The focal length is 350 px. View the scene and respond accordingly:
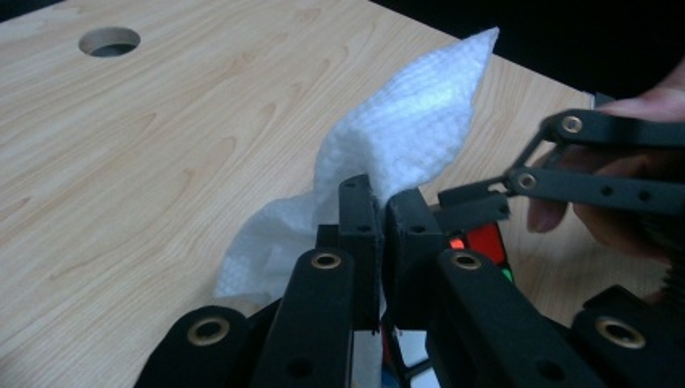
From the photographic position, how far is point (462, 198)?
0.129 meters

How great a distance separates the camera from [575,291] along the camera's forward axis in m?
0.226

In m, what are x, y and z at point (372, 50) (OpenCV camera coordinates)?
(0.031, -0.147, 0.360)

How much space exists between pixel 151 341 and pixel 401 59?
1.050 feet

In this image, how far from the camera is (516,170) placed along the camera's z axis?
116 mm

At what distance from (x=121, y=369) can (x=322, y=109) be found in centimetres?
22.3

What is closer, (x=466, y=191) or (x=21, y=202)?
(x=466, y=191)

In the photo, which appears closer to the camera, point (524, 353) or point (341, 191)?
point (524, 353)

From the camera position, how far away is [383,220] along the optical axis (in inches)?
3.67

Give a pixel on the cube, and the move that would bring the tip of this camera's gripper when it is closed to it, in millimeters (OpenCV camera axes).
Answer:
(485, 241), offset (43, 10, 15)

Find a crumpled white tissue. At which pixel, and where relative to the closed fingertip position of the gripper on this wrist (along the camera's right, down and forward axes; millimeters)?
(412, 128), offset (11, -26, -13)

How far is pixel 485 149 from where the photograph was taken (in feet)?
0.966

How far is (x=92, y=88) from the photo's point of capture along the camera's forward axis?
0.917 ft

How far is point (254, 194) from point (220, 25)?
0.215 metres

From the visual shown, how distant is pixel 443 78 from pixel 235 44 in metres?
0.282

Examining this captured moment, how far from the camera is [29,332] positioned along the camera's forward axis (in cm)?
17.4

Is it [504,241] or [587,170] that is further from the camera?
[504,241]

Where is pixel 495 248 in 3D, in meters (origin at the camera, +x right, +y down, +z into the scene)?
(0.056, 0.020, 0.129)

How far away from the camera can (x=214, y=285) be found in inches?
7.82
